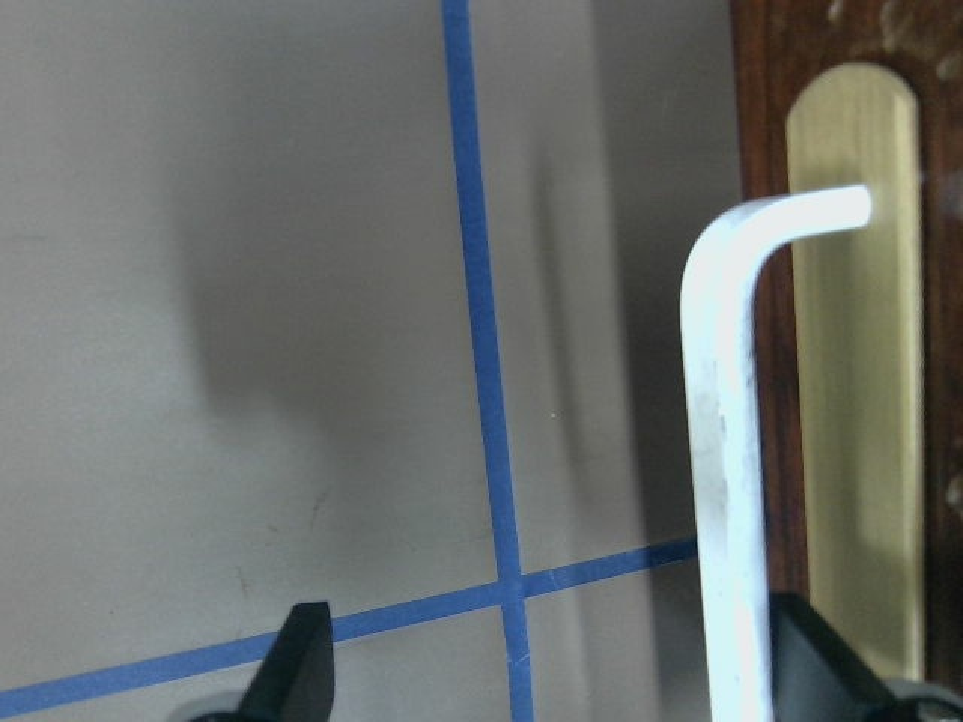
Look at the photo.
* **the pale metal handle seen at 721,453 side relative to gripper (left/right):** right
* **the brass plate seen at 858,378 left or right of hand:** right
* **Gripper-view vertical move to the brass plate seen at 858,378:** up
